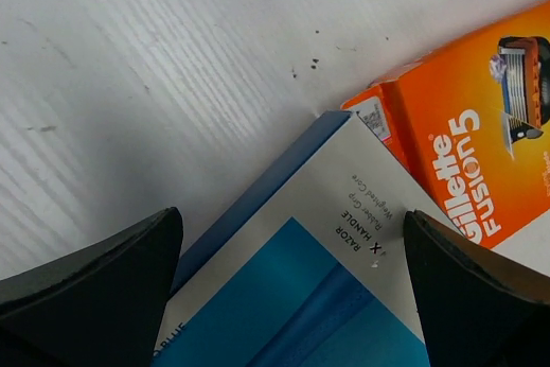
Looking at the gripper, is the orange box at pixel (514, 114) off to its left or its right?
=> Right.
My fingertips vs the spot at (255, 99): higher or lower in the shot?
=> In the shot, the fingertips appear lower than the spot at (255, 99).
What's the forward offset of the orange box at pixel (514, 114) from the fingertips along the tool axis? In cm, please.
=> 6.7 cm forward.
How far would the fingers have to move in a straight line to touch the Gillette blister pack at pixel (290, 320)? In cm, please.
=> It's 3.6 cm.
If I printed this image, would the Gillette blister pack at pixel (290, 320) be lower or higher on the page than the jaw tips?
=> In the image, the Gillette blister pack at pixel (290, 320) appears lower than the jaw tips.
